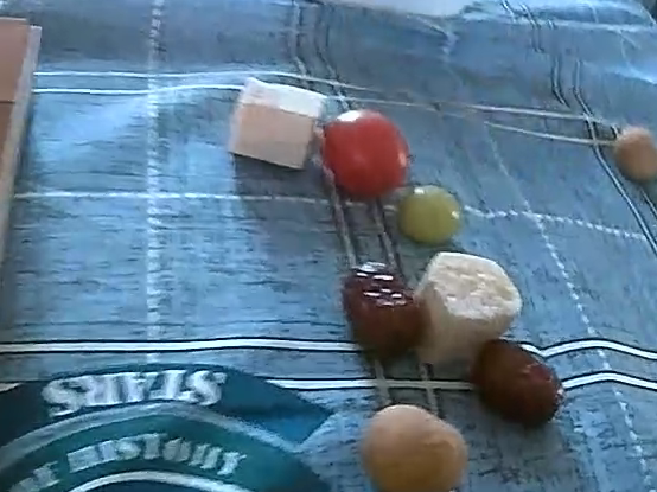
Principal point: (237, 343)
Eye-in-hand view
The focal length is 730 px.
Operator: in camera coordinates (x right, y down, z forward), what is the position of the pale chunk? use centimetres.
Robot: (7.1, -1.8, 21.2)
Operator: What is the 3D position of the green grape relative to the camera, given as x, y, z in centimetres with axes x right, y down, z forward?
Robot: (6.9, -5.0, 25.1)
